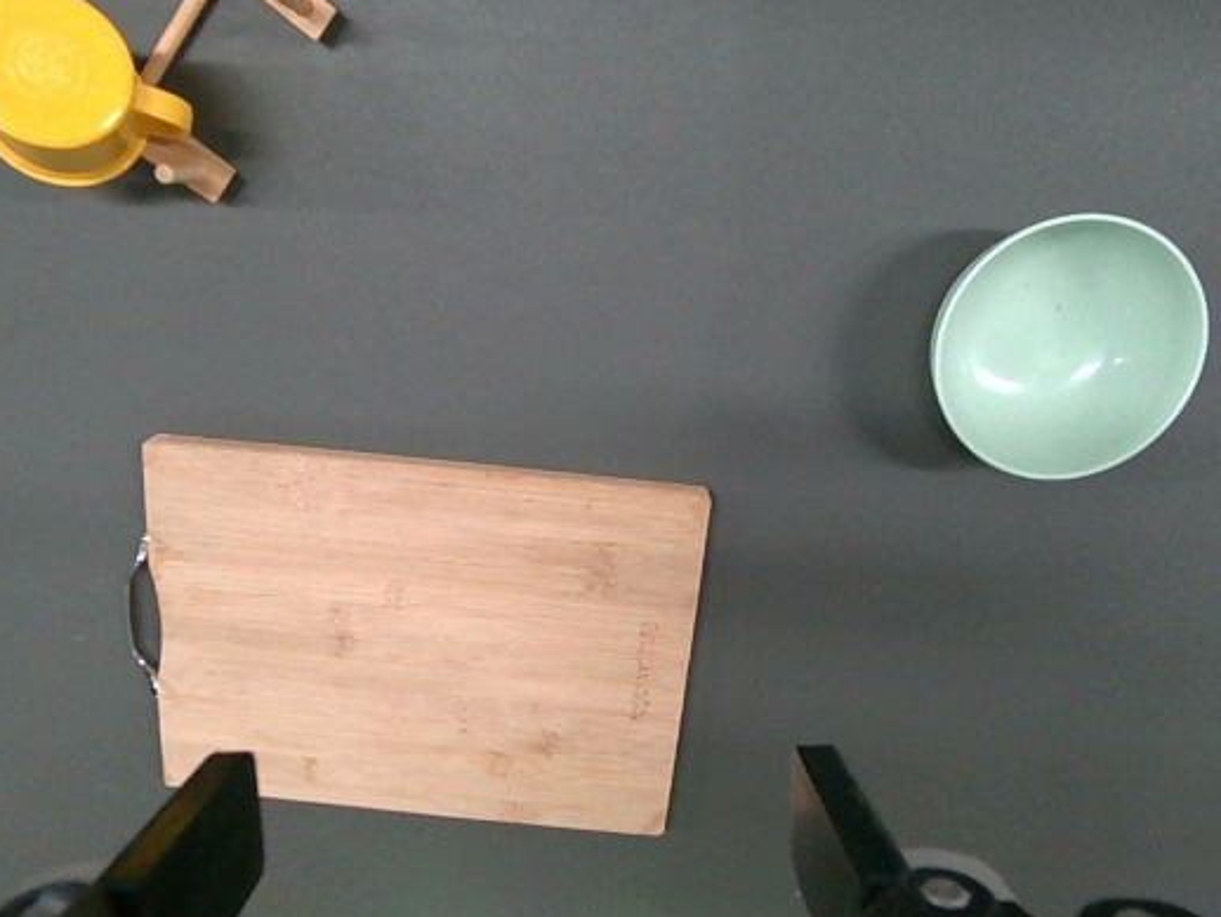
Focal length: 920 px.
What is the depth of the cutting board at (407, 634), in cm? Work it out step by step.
Actual size ~ 32.2 cm
Endpoints: (162, 610), (687, 662)
Apparent size = sqrt((687 - 162)**2 + (662 - 610)**2) = 528 px
Depth = focal length * actual size / apparent size = 920 * 32.2 / 528 = 56.1 cm
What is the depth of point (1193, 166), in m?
0.47
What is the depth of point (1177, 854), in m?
0.60
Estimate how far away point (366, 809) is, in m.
0.60
